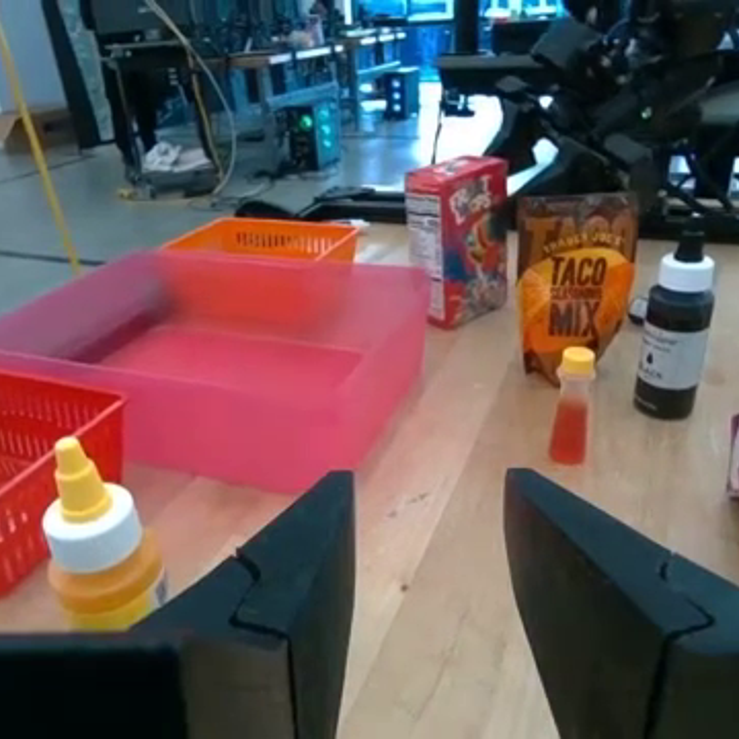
If the image were flipped so that up becomes down, which side of the tiny orange bottle located at (575, 407) would the yellow-capped bottle located at (95, 542) be on, right or left?
Left.
If I tell you to grab whichever is farther right in the image, which do you take, the yellow-capped bottle located at (95, 542) or the taco mix packet located at (575, 278)?
The taco mix packet.
If rows were numbered upward starting from the bottom edge, which of the tiny orange bottle located at (575, 407) or the yellow-capped bottle located at (95, 542) would be in a higher-numbered row?
The tiny orange bottle.
Compared with the right side of the image, does the left side show less or more of the taco mix packet located at (575, 278)?
Less.
